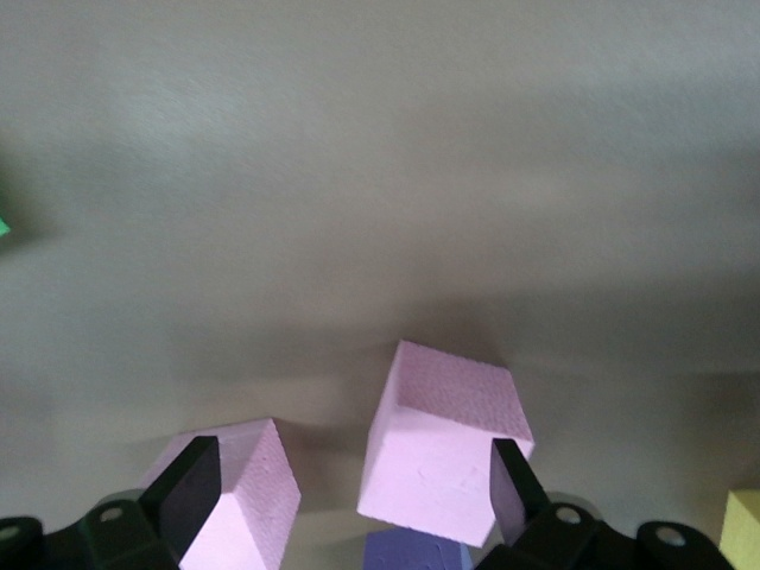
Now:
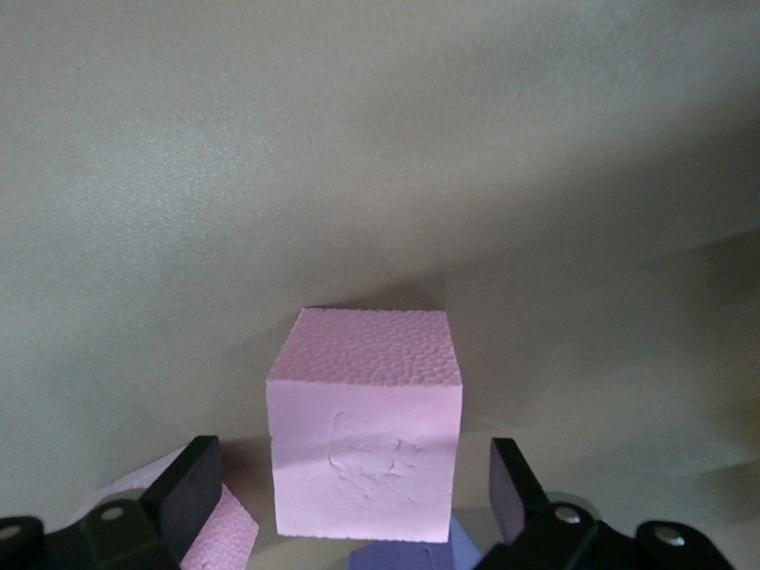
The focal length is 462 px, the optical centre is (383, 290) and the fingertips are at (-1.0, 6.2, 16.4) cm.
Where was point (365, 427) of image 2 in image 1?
[453, 453]
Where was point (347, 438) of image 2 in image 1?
[437, 458]
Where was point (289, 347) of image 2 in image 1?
[403, 376]
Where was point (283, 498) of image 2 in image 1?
[373, 487]
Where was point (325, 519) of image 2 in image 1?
[398, 510]
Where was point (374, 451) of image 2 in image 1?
[453, 471]
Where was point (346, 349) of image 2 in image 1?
[444, 389]
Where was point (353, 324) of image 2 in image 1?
[443, 366]
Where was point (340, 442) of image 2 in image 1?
[431, 459]
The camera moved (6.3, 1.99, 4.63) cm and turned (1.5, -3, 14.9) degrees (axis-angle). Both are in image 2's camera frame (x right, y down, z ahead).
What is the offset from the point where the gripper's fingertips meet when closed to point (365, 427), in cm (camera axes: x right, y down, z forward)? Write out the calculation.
Same point in image 1: (453, 453)
Lens distortion: small
Without the rotation = (453, 453) rotated by (-1.5, 3, -14.9) degrees = (521, 441)
Shift in x = 521 - 365 = 156 px
Pixels from centre = 521 - 383 = 138 px
Depth = (focal length × move right - pixels from centre × move ahead) / shift = (462 × 6.3 - 138 × 4.63) / 156 = (2910.6 - 638.94) / 156 = 2271.66 / 156 = 14.6 cm
Right of the camera = (x - centre x) × depth / focal length = (365 - 383) × 14.6 / 462 = -0.6 cm
Down from the camera = (y - centre y) × depth / focal length = (427 - 290) × 14.6 / 462 = 4.3 cm
Offset = (right, down, depth) - fingertips = (-0.6, 4.3, 14.6) - (-1.0, 6.2, 16.4) = (0.4, -1.9, -1.8) cm
Between the fingers? no
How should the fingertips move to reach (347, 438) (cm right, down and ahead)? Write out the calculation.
Same point in image 1: (437, 458)
Lens distortion: small
Without the rotation = (437, 458) rotated by (-1.5, 3, -14.9) degrees = (506, 450)
Shift in x = 506 - 347 = 159 px
Pixels from centre = 506 - 383 = 123 px
Depth = (focal length × move right - pixels from centre × move ahead) / shift = (462 × 6.3 - 123 × 4.63) / 159 = (2910.6 - 569.49) / 159 = 2341.11 / 159 = 14.7 cm
Right of the camera = (x - centre x) × depth / focal length = (347 - 383) × 14.7 / 462 = -1.1 cm
Down from the camera = (y - centre y) × depth / focal length = (438 - 290) × 14.7 / 462 = 4.7 cm
Offset = (right, down, depth) - fingertips = (-1.1, 4.7, 14.7) - (-1.0, 6.2, 16.4) = (-0.1, -1.5, -1.7) cm
Between the fingers? maybe
